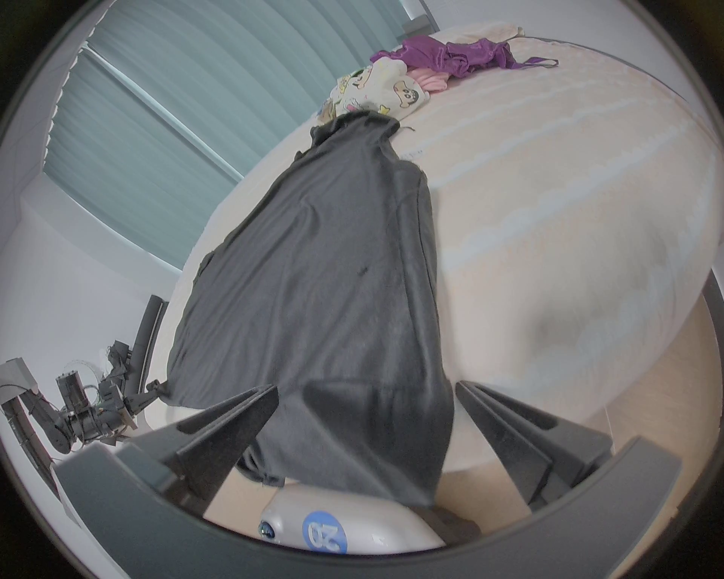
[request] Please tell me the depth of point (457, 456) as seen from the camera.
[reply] 7.0 centimetres
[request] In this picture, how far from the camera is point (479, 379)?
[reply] 7.9 centimetres
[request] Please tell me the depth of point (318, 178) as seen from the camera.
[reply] 27.3 centimetres
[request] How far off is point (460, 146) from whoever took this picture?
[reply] 15.0 centimetres
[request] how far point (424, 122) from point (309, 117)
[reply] 148.0 centimetres
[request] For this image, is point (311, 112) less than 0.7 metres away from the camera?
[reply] no
